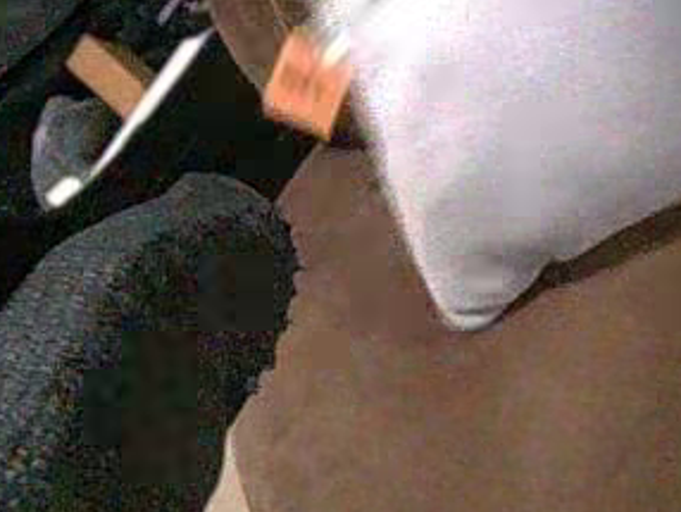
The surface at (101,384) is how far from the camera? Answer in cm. It's about 7.3 cm away.
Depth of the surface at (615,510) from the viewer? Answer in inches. About 15.3 in from the camera.
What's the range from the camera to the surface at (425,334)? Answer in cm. I'd estimate 50.5 cm.
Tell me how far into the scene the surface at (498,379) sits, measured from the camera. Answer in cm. The camera is 46.0 cm from the surface at (498,379).
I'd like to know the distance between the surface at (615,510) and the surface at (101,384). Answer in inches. 13.9 in or so.
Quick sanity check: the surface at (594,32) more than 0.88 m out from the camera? no
